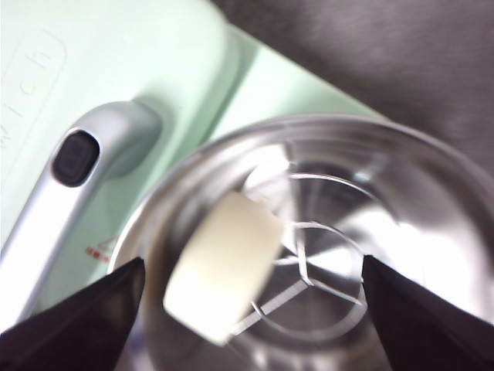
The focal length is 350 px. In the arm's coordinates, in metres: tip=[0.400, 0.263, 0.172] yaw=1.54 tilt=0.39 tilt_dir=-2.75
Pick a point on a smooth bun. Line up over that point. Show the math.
Smooth bun: pixel (221, 267)
Going straight down, the gripper lands at: (260, 260)
Error right in the picture ≈ -0.014 m
Error up in the picture ≈ -0.002 m
Picture right, in the arm's axes = (cos(yaw), sin(yaw)) = (cos(1.54), sin(1.54)) = (0.031, 1.000)
Picture up, in the arm's axes = (-sin(yaw), cos(yaw)) = (-1.000, 0.031)
Move = error right * picture right + error up * picture up = -0.014 * (0.031, 1.000) + (-0.002) * (-1.000, 0.031) = (0.002, -0.014) m
New position = tip + move = (0.400, 0.263) + (0.002, -0.014) = (0.402, 0.249) m
Length of the move = sqrt(0.002^2 + (-0.014)^2) = 0.014 m
Already lined up (within 0.02 m)? 0.014 < 0.02, so yes
